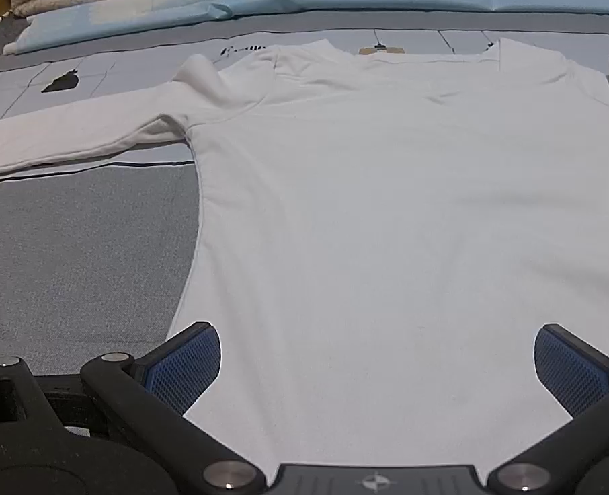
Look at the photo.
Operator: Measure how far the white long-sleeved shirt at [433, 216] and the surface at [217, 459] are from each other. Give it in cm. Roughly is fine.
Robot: around 33 cm
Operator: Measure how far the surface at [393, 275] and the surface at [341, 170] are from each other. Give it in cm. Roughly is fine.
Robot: around 13 cm
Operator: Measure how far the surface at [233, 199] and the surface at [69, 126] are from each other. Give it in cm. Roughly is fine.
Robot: around 28 cm
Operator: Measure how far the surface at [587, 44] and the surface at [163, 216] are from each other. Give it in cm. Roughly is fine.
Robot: around 66 cm
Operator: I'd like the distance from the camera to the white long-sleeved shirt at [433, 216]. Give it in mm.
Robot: around 378 mm
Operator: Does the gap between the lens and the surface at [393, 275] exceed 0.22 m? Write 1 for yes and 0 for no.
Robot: 1
